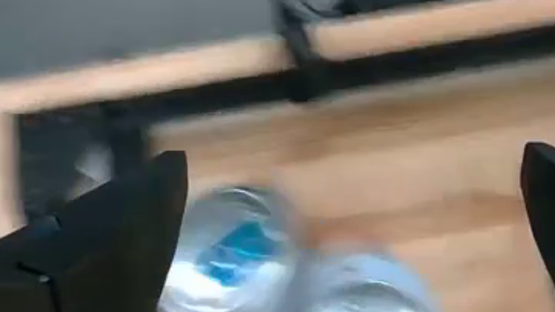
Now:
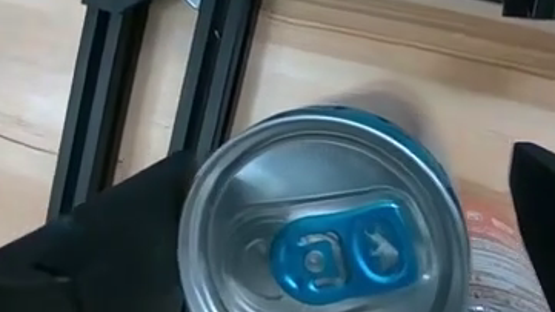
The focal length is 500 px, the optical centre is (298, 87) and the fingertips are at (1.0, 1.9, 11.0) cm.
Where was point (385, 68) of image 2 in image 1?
[247, 169]
